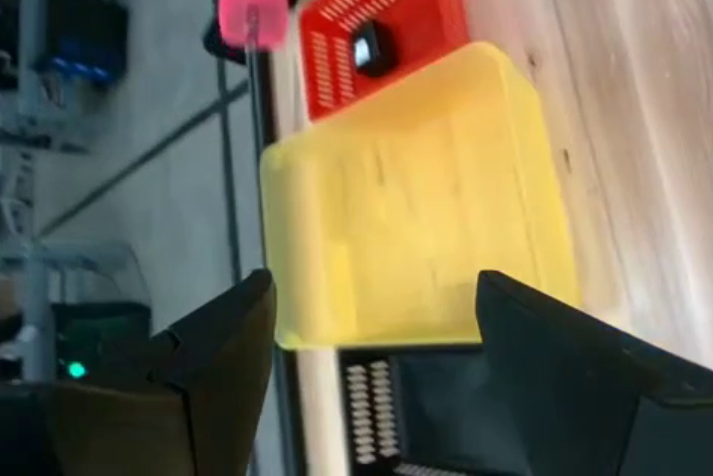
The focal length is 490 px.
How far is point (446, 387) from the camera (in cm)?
38.1
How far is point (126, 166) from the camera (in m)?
3.110
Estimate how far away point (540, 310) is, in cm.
8.3
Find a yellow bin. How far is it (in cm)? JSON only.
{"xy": [411, 191], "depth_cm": 42.2}
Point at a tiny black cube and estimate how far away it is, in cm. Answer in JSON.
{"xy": [373, 52], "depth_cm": 42.2}
